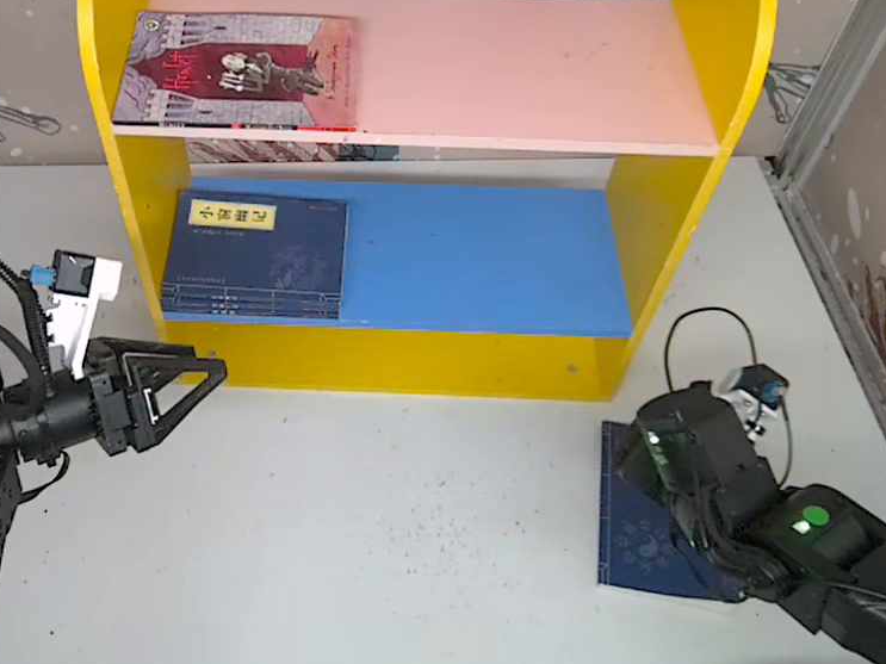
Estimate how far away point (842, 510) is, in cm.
57.0
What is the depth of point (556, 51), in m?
0.762
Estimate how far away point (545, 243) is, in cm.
95.8
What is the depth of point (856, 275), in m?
1.115
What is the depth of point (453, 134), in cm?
69.5
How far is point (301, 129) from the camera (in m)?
0.695
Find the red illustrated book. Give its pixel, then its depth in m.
(185, 68), 0.733 m
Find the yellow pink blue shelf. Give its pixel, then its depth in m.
(520, 171), 1.214 m
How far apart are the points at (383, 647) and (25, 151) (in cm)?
82.0
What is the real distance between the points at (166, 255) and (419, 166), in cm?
46.7
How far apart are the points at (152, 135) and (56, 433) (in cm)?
24.5
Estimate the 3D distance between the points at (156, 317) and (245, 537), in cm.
24.4
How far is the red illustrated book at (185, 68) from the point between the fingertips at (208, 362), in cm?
24.8
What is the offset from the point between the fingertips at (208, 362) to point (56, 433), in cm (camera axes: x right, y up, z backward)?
-9.8, -4.0, 7.5
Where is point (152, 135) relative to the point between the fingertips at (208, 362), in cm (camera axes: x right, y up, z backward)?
-4.7, 18.4, -1.1
